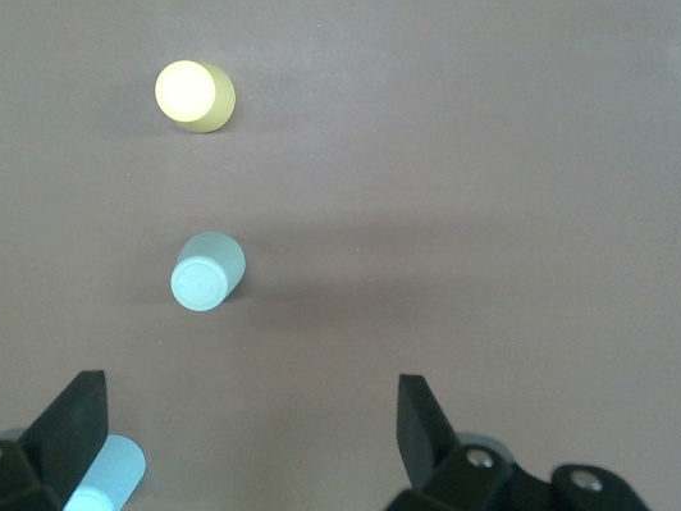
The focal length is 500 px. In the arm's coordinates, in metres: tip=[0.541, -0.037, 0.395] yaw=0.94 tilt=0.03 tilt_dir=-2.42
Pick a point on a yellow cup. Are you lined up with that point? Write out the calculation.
Yellow cup: at (195, 94)
Where the gripper would land: (285, 219)
Gap right in the image ~ -0.079 m
Gap up in the image ~ 0.129 m
Image right, in the arm's axes = (cos(yaw), sin(yaw)) = (cos(0.94), sin(0.94)) = (0.590, 0.808)
Image up, in the arm's axes = (-sin(yaw), cos(yaw)) = (-0.808, 0.590)
Move = gap right * image right + gap up * image up = -0.079 * (0.590, 0.808) + 0.129 * (-0.808, 0.590) = (-0.151, 0.012) m
New position = tip + move = (0.541, -0.037) + (-0.151, 0.012) = (0.390, -0.025) m
Distance to move = sqrt((-0.151)**2 + 0.012**2) = 0.151 m
Lined up (within 0.02 m)? 0.151 >= 0.02, so no
